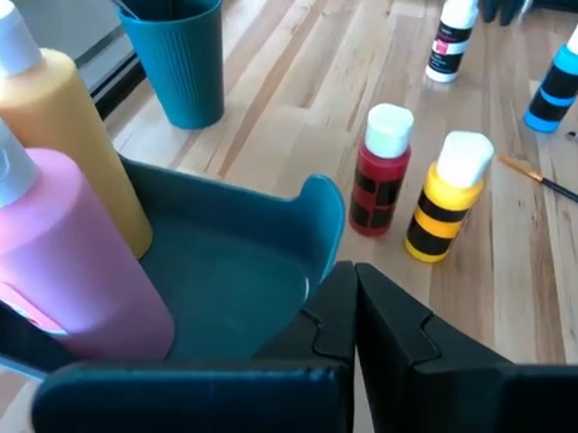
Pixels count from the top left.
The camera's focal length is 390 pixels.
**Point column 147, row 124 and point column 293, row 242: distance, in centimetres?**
approximately 20.7 cm

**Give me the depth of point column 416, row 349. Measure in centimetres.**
approximately 6.0 cm

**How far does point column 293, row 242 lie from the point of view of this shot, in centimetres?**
approximately 27.1 cm

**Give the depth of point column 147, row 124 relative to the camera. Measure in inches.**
approximately 15.1 in

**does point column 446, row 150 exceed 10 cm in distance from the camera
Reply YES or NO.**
YES

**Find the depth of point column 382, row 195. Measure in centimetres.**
approximately 25.7 cm

